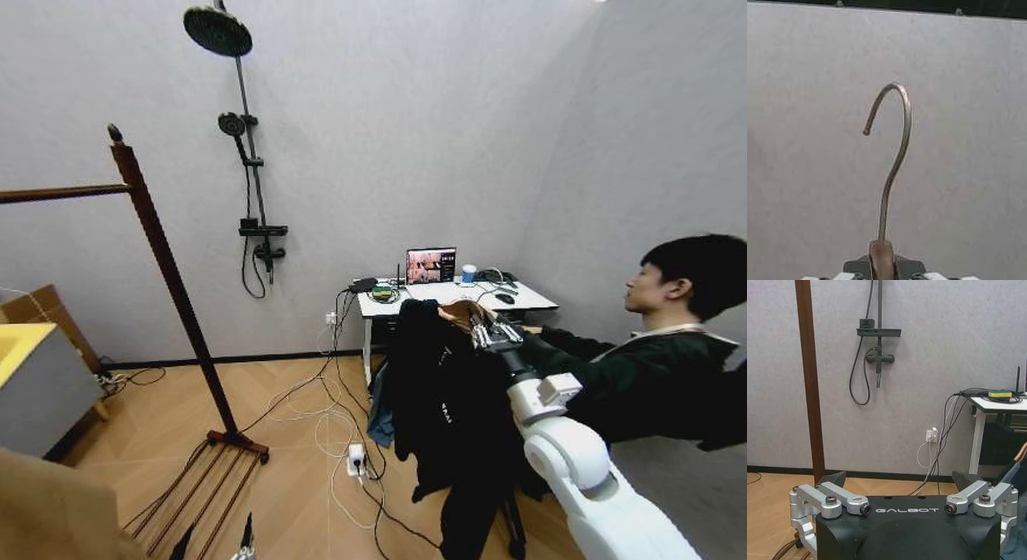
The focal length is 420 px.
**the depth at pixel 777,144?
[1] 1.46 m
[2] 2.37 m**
[1] 1.46 m

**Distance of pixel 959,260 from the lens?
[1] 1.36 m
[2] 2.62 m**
[1] 1.36 m

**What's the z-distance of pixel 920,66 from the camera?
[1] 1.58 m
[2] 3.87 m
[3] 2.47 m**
[1] 1.58 m

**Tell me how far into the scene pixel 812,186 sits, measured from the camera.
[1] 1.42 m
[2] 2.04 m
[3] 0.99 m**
[1] 1.42 m

